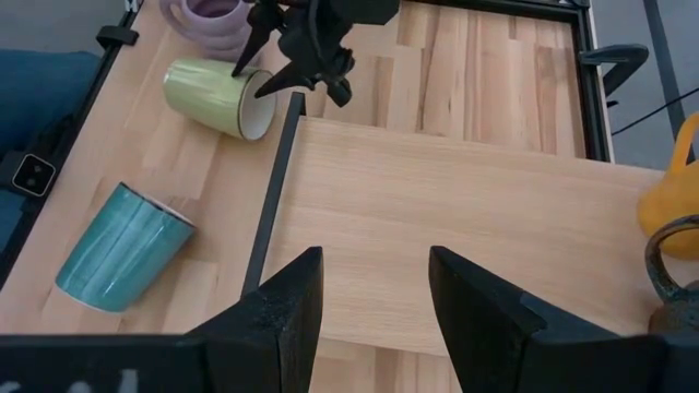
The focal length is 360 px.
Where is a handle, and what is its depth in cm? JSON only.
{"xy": [683, 145], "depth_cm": 30.2}
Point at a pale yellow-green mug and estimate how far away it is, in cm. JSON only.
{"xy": [210, 96], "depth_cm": 43.2}
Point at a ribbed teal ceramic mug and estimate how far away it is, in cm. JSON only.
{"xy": [137, 234], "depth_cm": 35.7}
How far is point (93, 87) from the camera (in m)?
0.515
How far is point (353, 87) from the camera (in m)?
0.543
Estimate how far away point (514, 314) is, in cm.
6.4
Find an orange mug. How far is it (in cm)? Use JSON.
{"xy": [668, 202], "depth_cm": 29.8}
